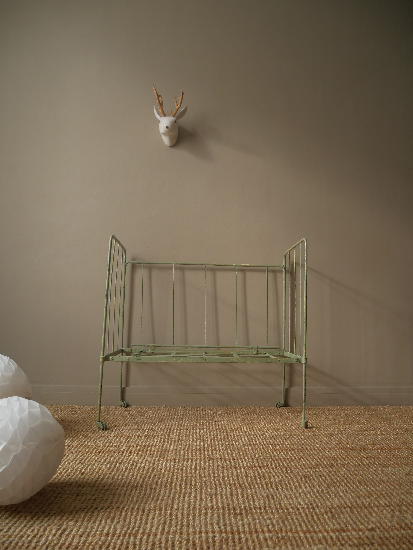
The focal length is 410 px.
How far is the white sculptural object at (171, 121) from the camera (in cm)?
181.6
